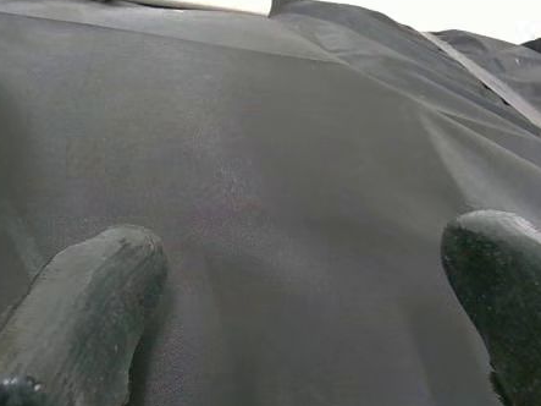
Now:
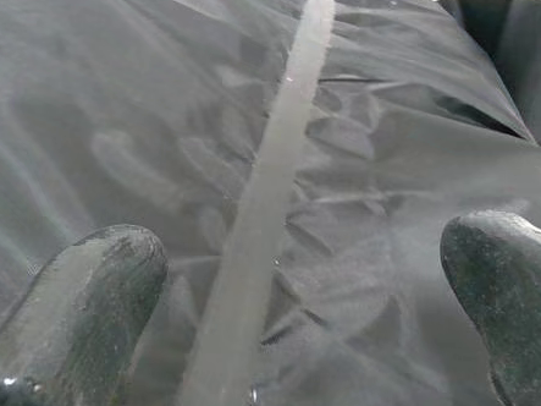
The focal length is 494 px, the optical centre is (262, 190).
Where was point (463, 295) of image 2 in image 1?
on the gripper
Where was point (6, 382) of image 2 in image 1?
on the gripper
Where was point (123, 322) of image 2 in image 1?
on the gripper
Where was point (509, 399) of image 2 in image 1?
on the gripper
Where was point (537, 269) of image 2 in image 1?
on the gripper
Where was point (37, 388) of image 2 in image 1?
on the gripper
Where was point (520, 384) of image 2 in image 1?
on the gripper
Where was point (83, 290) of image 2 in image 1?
on the gripper
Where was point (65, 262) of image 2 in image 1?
on the gripper
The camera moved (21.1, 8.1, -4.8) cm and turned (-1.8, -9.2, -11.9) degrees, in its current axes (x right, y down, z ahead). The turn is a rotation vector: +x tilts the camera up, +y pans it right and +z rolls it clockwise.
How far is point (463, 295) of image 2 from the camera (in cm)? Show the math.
In image 1: it moves with the camera, so can't triangulate
Depth by eye ≈ 9.5 cm
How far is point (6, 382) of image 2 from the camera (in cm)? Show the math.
In image 1: it moves with the camera, so can't triangulate
Depth by eye ≈ 5.5 cm
